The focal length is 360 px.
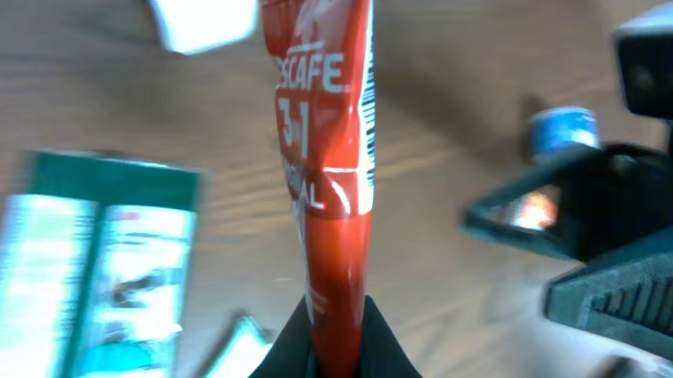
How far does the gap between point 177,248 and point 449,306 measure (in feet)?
1.067

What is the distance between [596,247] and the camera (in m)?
0.182

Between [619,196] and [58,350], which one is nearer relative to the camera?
[619,196]

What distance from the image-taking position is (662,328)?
12.4cm

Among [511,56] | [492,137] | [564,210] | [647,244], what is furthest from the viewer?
[511,56]

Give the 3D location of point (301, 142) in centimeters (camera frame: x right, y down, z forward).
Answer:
(-0.6, -0.8, 6.2)

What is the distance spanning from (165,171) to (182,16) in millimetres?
144

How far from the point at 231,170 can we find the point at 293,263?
11.7 cm

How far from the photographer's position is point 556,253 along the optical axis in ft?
0.648

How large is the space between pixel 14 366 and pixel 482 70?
63.3cm

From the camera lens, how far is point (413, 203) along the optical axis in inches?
17.77

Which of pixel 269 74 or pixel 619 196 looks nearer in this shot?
pixel 619 196

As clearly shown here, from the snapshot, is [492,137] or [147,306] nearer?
[147,306]

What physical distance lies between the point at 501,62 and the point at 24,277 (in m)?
0.651

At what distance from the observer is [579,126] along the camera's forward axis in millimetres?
487

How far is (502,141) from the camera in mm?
534

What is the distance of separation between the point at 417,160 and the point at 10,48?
1.420ft

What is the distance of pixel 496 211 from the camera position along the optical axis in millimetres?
188

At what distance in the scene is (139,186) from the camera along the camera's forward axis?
1.065ft

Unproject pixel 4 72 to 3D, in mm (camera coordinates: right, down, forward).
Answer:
(-291, -102, 314)

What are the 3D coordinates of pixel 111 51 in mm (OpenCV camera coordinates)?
(-221, -135, 350)

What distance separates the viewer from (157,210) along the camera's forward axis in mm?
324

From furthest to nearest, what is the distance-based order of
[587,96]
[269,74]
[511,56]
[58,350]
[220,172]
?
1. [587,96]
2. [511,56]
3. [269,74]
4. [220,172]
5. [58,350]
